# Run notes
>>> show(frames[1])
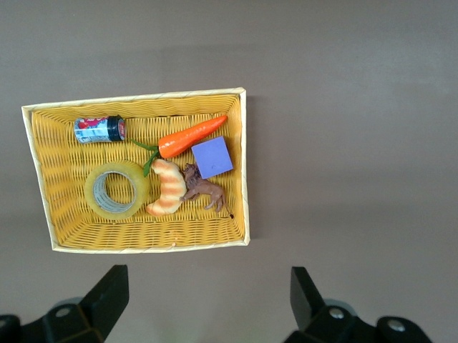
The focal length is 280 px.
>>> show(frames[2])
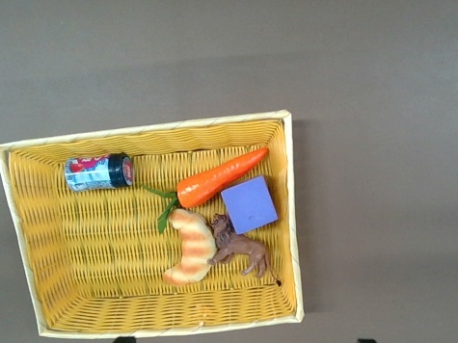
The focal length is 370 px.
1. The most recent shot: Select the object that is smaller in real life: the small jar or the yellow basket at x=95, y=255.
small jar
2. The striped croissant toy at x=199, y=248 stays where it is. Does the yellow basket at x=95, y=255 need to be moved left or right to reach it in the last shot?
right
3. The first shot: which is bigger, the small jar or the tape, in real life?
tape
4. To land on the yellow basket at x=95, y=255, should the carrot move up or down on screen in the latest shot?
down
